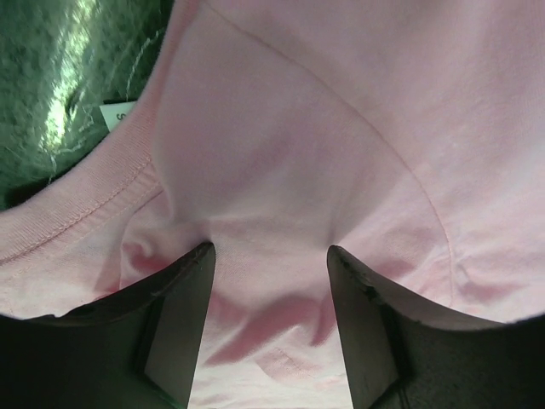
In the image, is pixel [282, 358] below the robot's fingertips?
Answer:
yes
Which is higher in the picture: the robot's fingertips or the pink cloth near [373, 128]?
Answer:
the pink cloth near [373, 128]
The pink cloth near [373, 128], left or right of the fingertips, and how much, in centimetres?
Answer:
3.9cm to the right
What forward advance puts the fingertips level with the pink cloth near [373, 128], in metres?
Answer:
0.023m
